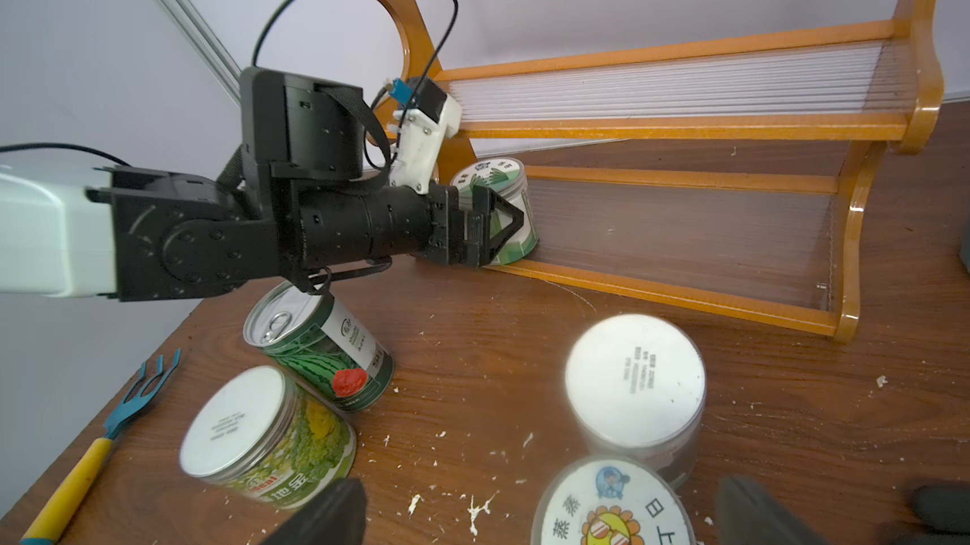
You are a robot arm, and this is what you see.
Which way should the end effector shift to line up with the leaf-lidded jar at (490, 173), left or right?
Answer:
left
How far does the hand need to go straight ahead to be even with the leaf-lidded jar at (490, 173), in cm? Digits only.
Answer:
36.5
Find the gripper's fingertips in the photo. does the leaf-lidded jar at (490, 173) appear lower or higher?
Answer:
higher
